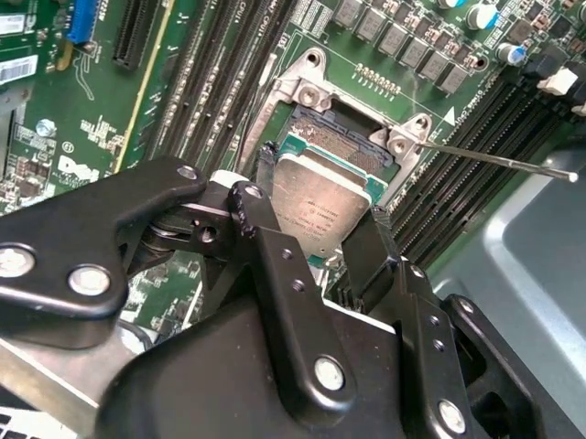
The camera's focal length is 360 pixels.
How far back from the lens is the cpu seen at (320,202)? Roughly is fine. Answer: It's 0.15 metres away.
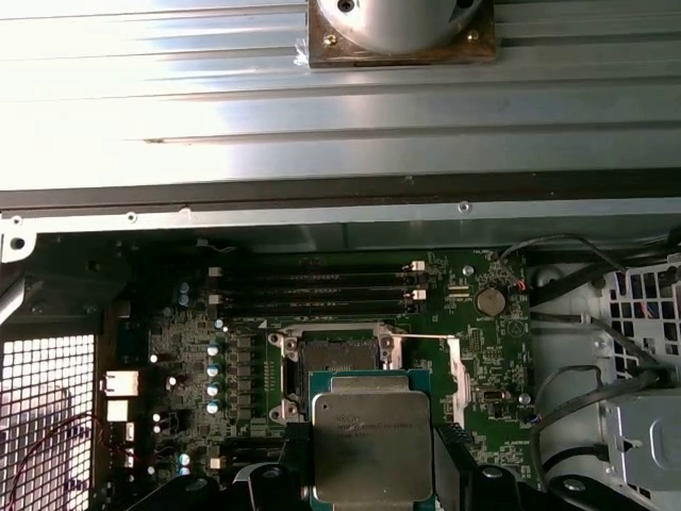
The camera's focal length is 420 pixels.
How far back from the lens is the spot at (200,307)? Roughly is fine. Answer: It's 0.32 metres away.
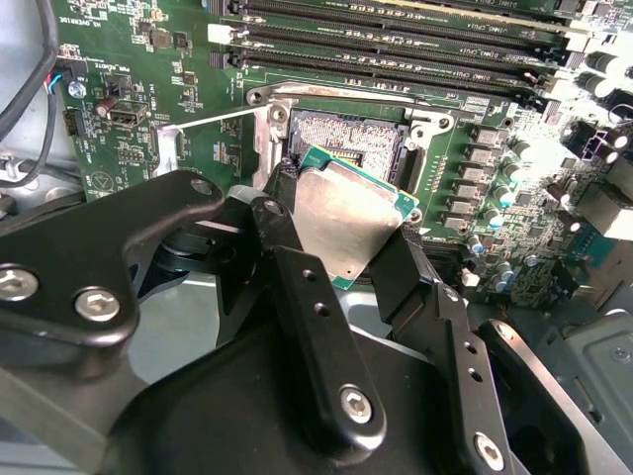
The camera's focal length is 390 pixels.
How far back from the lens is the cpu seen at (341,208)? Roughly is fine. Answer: It's 0.14 metres away.
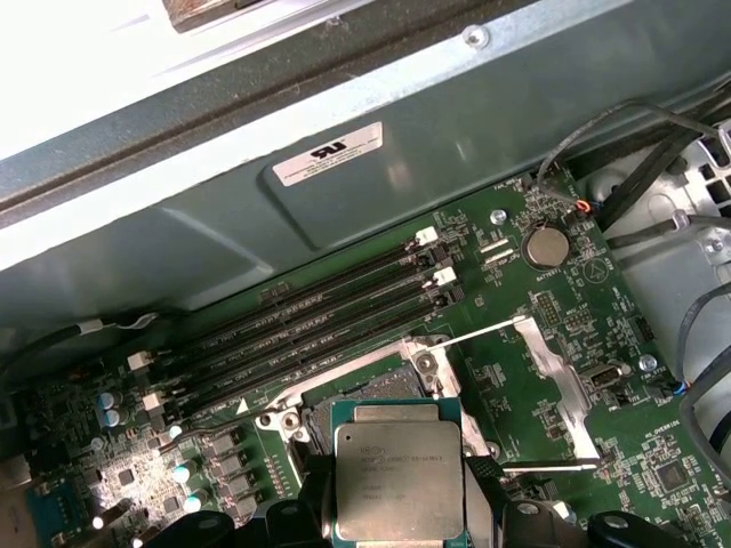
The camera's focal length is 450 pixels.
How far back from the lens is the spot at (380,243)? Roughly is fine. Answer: It's 0.23 metres away.
